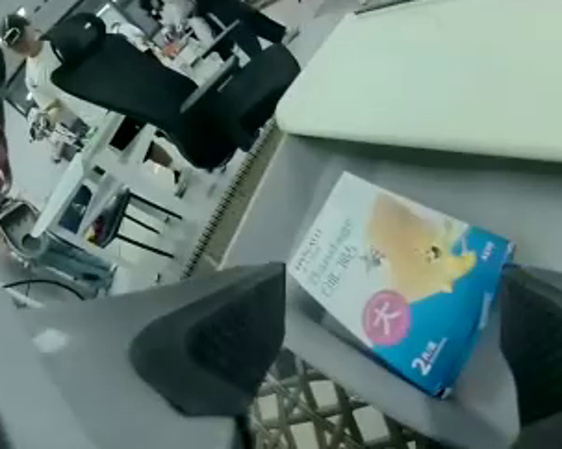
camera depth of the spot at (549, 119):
0.07 m.
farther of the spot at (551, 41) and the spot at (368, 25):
The spot at (368, 25).
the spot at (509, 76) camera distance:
0.09 m.
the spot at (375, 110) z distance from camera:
0.15 m.
